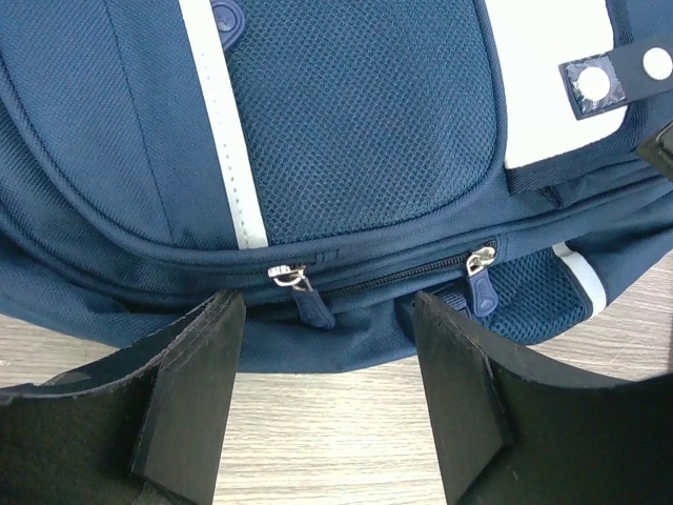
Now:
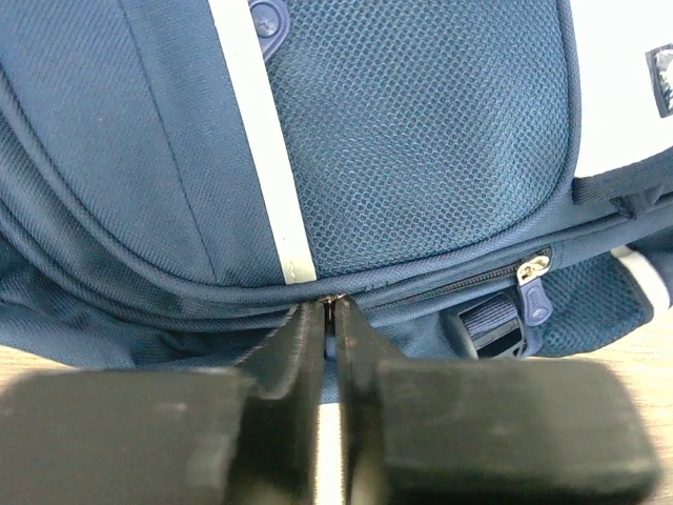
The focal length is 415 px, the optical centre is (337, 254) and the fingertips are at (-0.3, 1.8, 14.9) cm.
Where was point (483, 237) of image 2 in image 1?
[425, 211]
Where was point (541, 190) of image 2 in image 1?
[475, 170]
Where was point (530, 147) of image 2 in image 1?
[463, 131]
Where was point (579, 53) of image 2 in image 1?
[499, 55]
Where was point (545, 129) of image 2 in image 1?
[474, 116]
